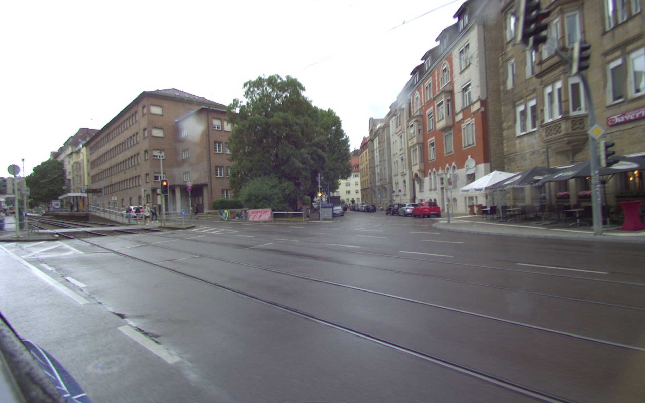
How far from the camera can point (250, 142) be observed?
3547 cm

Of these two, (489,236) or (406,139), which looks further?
(406,139)

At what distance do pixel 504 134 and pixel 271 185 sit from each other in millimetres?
20839

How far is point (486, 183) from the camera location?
20.1 meters

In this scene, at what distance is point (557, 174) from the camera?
588 inches

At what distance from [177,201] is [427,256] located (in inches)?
1634

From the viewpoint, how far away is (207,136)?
46.8m

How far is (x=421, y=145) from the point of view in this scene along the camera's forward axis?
43.3m

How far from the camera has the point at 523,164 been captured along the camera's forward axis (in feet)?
75.3

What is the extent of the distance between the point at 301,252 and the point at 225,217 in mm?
20722

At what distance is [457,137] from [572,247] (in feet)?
85.2

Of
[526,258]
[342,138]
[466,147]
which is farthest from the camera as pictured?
[342,138]

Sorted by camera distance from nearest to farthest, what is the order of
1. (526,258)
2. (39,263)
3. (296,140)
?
(526,258) < (39,263) < (296,140)

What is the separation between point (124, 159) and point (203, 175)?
21972 millimetres

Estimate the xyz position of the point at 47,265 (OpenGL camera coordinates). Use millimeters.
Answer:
(-7157, -1679, -8877)

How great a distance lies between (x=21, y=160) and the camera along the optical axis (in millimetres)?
25374

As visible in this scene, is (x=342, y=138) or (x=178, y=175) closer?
(x=178, y=175)

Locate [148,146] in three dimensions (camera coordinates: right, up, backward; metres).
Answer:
(-25.11, 7.83, -49.96)

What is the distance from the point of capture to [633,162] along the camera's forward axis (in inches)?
490

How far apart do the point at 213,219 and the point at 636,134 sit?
1213 inches

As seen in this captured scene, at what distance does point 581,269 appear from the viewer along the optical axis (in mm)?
6455

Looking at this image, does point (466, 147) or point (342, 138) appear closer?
point (466, 147)

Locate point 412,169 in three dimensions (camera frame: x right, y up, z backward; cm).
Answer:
(1296, 410, -4580)
